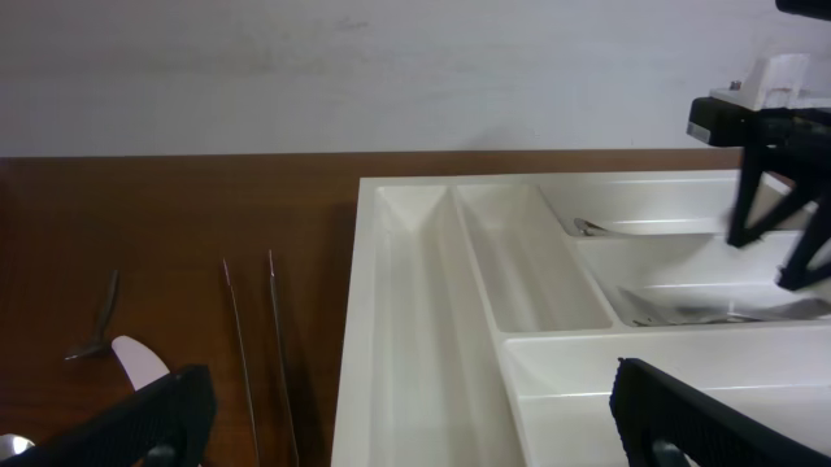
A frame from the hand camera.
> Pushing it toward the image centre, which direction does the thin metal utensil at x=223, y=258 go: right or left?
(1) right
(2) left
(1) right
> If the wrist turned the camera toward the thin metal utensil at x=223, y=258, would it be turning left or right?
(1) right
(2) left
(2) left
